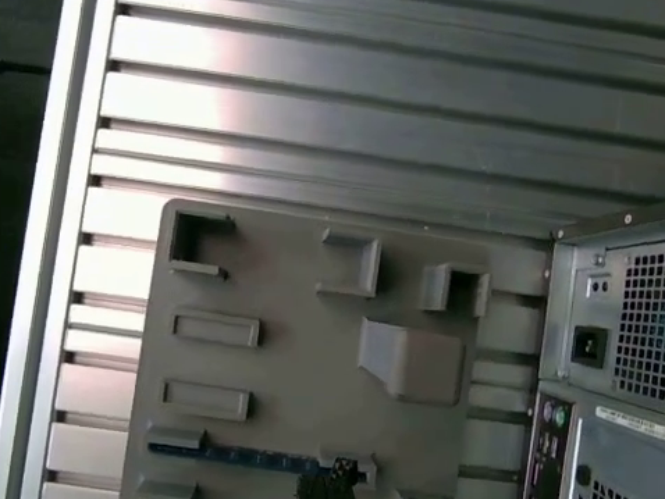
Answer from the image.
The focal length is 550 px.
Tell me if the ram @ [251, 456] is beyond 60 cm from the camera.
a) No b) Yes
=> a
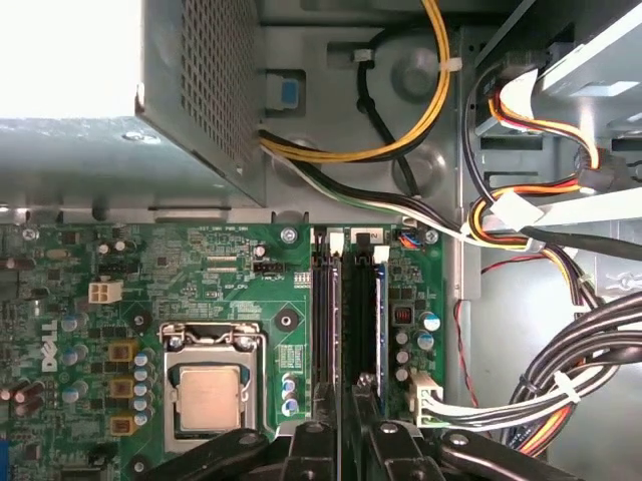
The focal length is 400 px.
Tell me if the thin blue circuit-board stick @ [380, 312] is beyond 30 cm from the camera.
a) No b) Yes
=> a
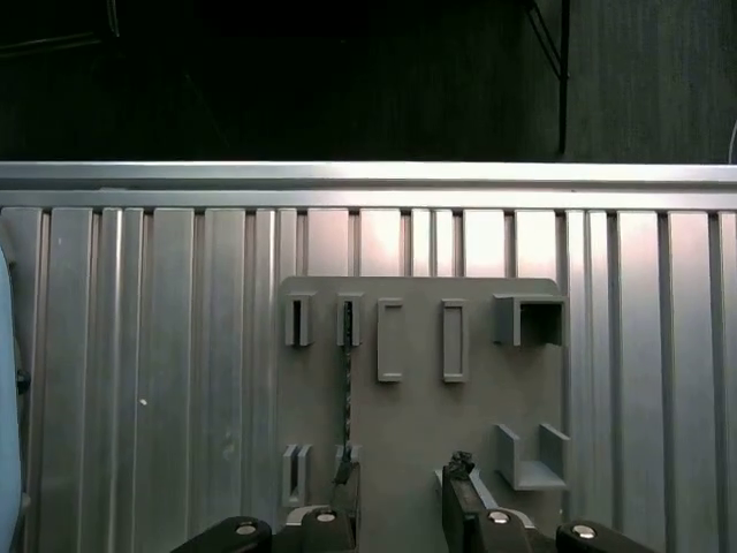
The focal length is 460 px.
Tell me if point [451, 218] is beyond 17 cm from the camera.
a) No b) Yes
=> b
